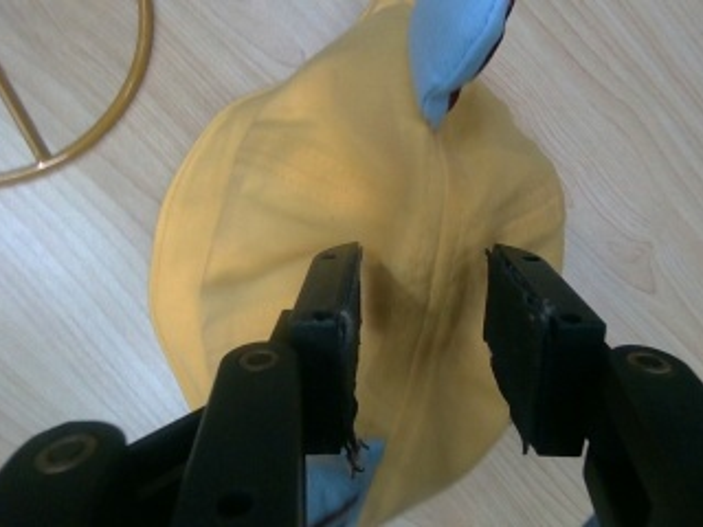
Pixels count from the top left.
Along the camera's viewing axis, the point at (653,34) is 256 millimetres out.
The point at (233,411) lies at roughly 60 millimetres from the camera.
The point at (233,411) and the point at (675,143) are 289 millimetres apart.
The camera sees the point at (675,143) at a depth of 256 millimetres.
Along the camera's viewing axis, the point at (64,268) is 225 millimetres out.
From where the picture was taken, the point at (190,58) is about 232 millimetres away.
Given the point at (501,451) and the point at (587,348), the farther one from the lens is the point at (501,451).
